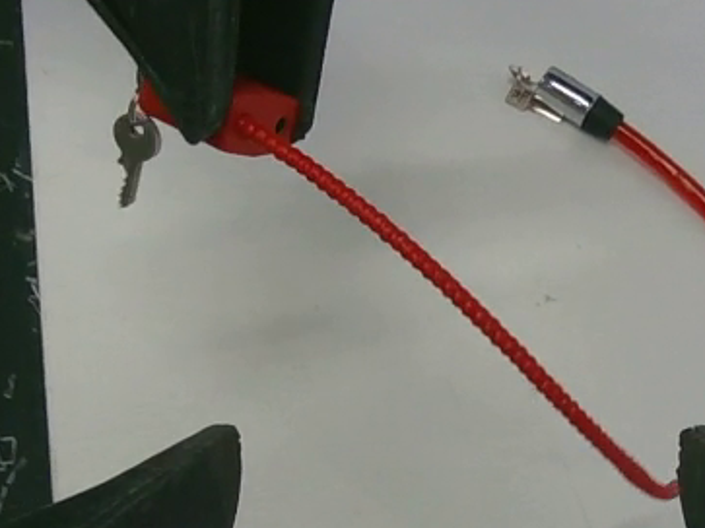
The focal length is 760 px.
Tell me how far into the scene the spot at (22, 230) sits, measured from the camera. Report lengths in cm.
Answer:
43.2 cm
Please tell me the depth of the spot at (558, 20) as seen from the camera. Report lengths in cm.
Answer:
58.7 cm
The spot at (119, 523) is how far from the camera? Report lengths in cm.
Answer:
10.1 cm
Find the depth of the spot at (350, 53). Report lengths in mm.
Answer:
531 mm
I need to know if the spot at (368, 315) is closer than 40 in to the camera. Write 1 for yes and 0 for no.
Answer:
1
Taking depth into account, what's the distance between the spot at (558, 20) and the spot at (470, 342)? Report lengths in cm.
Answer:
30.4 cm
